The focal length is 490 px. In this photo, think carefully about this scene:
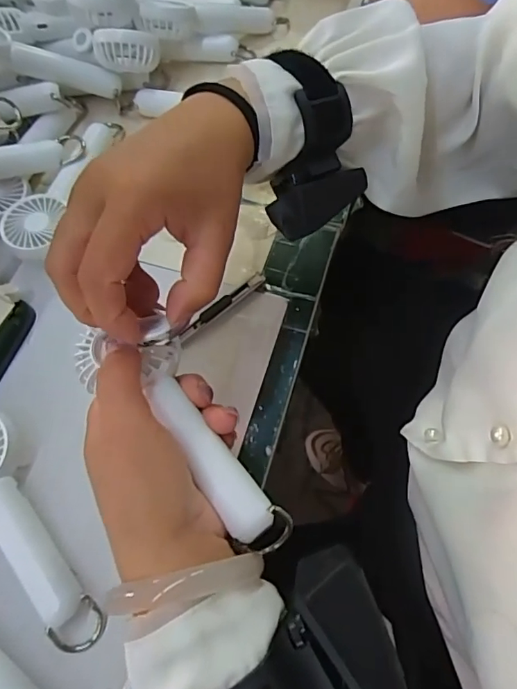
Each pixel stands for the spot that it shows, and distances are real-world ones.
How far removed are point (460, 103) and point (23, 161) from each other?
340 mm

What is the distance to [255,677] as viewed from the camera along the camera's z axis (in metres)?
0.21

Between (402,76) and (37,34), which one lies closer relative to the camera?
(402,76)

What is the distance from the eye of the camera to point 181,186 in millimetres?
223

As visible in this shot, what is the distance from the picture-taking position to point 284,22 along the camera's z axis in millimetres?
499

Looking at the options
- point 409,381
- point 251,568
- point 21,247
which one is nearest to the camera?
point 251,568

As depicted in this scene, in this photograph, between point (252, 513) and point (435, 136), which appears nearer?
point (252, 513)

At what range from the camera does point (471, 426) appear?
9.59 inches

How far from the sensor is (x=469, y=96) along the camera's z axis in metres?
0.30

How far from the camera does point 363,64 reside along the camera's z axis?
26.1 cm

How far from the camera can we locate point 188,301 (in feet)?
0.82

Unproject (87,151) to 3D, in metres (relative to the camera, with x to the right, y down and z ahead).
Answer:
(-0.152, -0.173, 0.430)

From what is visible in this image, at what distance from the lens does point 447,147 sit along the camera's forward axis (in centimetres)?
32.3

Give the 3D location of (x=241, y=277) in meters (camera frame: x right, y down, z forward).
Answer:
(-0.014, -0.055, 0.392)

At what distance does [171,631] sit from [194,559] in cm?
2.7

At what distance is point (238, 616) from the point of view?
0.22m

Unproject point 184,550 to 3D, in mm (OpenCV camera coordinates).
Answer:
(-31, 88, 223)

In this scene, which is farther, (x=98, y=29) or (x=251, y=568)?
(x=98, y=29)

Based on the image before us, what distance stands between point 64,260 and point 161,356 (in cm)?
7.3

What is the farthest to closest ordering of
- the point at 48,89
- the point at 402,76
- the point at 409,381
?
the point at 409,381 > the point at 48,89 > the point at 402,76

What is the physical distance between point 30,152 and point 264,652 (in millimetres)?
392

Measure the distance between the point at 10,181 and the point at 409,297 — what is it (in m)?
0.41

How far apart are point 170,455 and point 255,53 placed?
0.44 m
